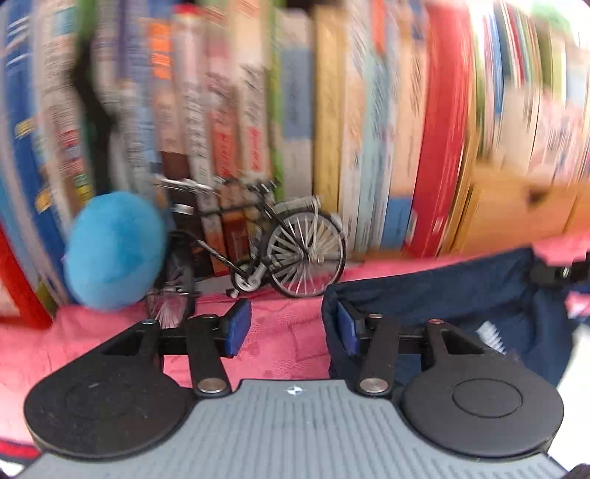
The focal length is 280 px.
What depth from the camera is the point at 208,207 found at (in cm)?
19.3

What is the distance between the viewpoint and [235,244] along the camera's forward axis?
0.680ft

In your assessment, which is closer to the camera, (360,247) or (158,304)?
(158,304)

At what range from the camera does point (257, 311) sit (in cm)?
18.5

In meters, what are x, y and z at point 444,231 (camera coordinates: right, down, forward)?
(0.135, -0.006, 0.221)

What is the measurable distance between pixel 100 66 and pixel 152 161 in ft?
0.26

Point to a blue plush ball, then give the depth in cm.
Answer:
[114, 251], 13.3 cm

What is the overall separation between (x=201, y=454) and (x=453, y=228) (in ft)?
0.81

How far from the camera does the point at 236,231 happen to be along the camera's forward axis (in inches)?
8.11

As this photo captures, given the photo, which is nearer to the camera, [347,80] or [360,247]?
[347,80]

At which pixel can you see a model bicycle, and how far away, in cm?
[280, 251], 20.2 cm

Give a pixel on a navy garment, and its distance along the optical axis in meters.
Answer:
[461, 291], 0.167 meters

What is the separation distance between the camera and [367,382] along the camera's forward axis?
0.06 m

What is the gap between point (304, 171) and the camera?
21.8 cm

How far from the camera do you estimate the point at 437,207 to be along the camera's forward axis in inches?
8.38

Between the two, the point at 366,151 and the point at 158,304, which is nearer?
the point at 158,304

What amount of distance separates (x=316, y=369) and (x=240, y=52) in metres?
0.21

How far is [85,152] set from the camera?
13.4 cm

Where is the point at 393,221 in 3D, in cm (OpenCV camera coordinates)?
(9.1, -1.6, 24.2)

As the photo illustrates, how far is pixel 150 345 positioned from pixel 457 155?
0.23 m
